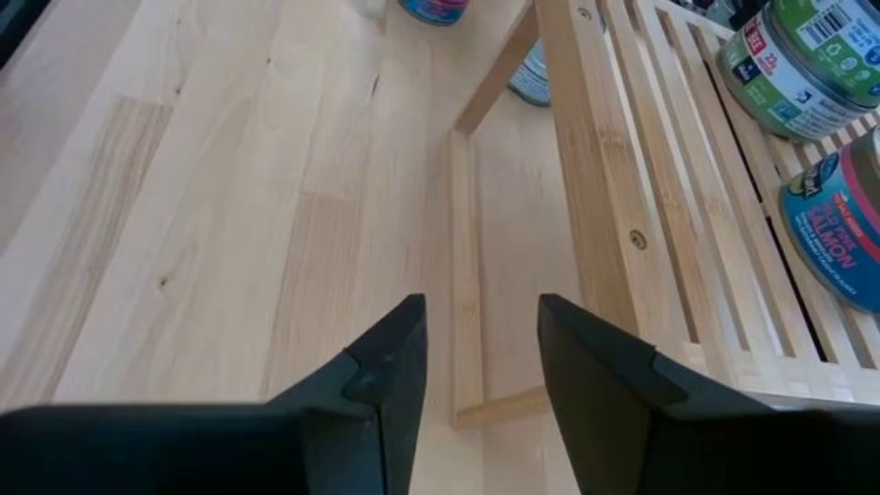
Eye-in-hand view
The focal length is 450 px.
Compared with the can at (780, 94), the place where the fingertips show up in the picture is lower.
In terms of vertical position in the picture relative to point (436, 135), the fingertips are further down.
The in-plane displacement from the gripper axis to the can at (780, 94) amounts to 7.1 in to the right and 1.9 in up.
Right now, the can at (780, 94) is 9.9 in from the gripper tips.
